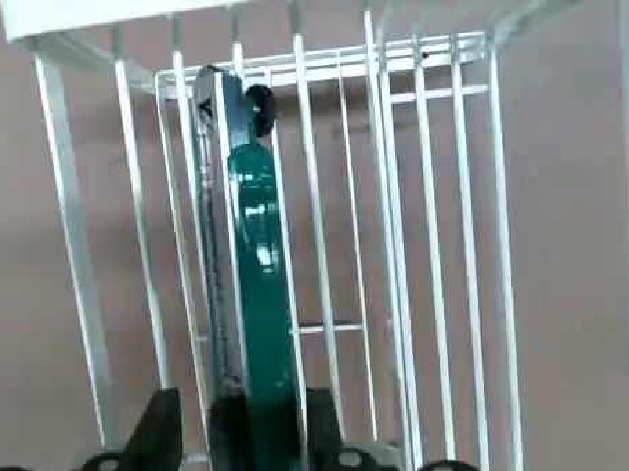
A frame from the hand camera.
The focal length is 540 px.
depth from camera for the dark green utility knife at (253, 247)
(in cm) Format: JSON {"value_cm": 14.9}
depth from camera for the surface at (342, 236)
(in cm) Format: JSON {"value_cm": 32.1}
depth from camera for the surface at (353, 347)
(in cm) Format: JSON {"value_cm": 33.2}
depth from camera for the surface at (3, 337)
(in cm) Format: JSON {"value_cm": 32.9}
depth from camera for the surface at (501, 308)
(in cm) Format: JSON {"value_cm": 32.9}
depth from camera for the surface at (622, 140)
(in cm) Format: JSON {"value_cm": 31.8}
